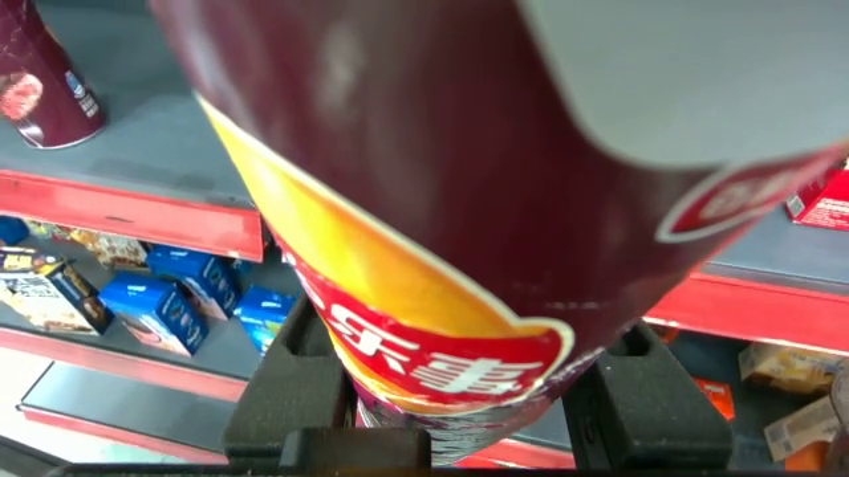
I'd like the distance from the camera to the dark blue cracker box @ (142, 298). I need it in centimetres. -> ~61.1 centimetres
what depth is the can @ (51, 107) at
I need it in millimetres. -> ~357 millimetres
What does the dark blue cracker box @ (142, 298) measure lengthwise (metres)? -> ~0.159 metres
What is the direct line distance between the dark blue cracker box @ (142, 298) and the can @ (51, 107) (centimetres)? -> ~33.2 centimetres
